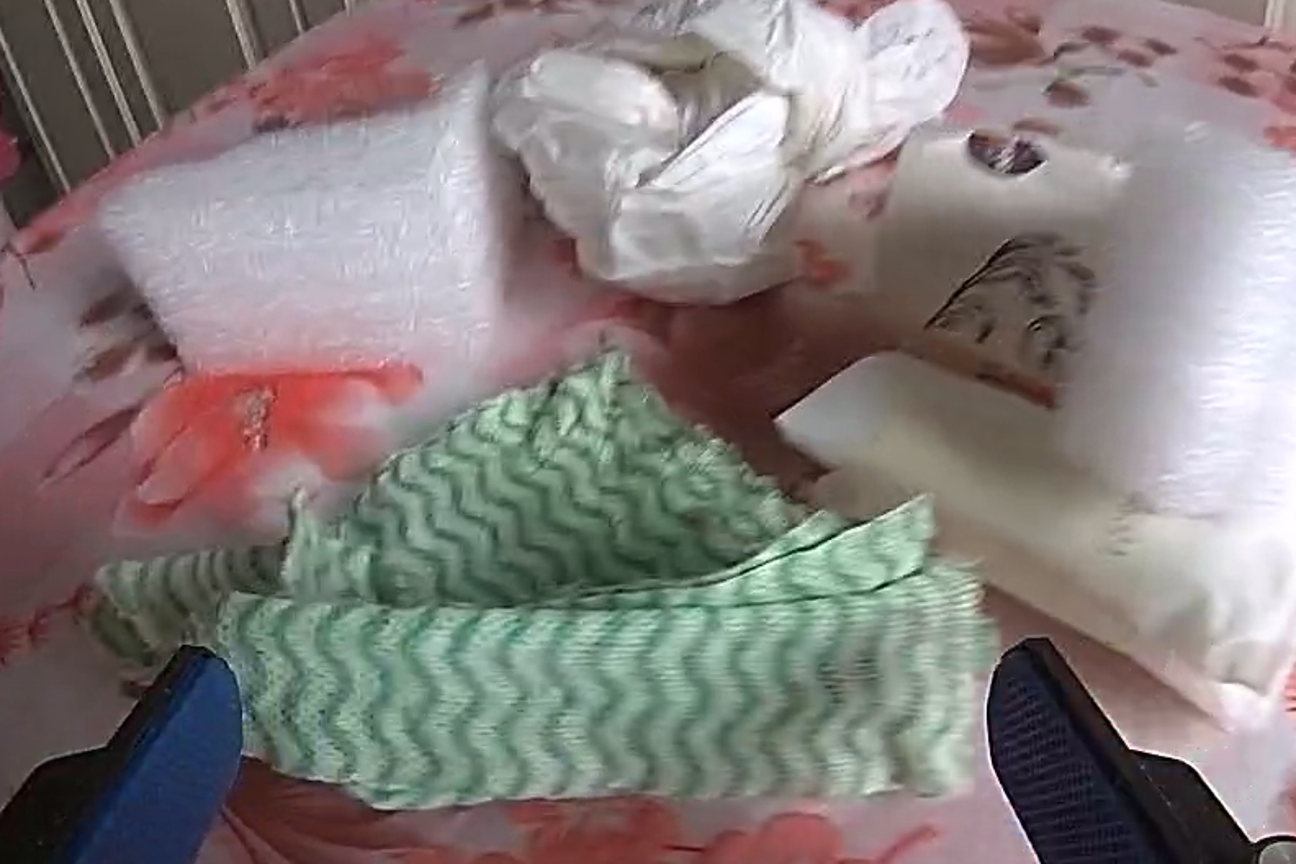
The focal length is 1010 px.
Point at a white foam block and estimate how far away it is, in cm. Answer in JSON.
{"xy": [341, 244], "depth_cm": 21.3}
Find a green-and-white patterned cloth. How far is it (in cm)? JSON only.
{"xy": [568, 532], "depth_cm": 17.9}
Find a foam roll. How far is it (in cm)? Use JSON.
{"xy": [1249, 354], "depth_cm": 11.9}
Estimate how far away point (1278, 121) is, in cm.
26.5
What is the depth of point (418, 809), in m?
0.15
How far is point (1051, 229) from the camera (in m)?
0.17
